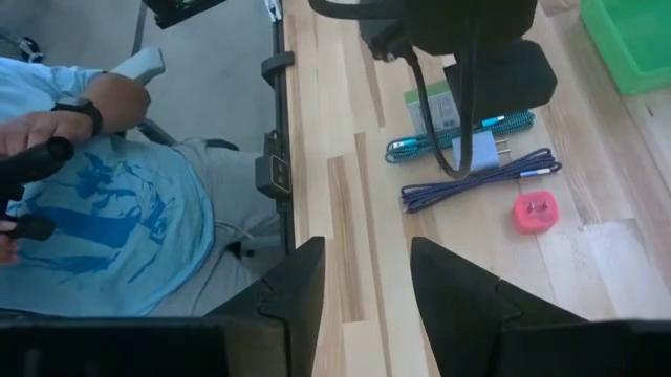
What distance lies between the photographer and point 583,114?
371 mm

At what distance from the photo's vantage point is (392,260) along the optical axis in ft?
1.296

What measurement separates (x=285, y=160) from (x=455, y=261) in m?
0.424

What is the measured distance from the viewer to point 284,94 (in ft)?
1.755

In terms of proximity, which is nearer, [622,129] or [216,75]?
[622,129]

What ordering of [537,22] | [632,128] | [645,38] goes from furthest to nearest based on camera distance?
1. [537,22]
2. [645,38]
3. [632,128]

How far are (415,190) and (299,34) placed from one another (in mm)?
350

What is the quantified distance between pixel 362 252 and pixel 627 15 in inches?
16.22

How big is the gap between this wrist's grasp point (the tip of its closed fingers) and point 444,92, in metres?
0.283

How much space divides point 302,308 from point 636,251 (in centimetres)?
38.4

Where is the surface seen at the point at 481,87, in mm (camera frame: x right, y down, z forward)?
(96, -68, 223)

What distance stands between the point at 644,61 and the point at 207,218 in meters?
0.601

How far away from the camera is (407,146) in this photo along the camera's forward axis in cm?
41.8

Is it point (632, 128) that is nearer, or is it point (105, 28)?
point (632, 128)

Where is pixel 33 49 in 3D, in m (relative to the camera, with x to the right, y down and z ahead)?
(-2.568, -1.195, 2.847)

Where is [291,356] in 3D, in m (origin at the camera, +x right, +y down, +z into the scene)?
(-0.008, 0.030, 0.061)

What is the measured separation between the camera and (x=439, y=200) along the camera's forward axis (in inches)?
15.44

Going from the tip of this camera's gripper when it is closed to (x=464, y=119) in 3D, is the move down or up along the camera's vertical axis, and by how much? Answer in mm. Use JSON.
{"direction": "up", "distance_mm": 67}

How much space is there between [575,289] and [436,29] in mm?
297

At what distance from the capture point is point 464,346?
7.2 cm

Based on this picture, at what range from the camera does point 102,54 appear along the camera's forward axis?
2.489 m

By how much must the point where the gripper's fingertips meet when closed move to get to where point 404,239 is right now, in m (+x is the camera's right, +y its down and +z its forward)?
(0.069, 0.038, 0.288)

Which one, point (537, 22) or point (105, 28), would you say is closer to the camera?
point (537, 22)

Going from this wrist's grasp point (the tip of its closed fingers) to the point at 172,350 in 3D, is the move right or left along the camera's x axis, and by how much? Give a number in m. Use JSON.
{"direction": "left", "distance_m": 0.028}

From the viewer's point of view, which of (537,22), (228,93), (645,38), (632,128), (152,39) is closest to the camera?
(632,128)

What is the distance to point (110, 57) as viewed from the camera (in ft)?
7.990

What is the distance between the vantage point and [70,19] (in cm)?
287.1
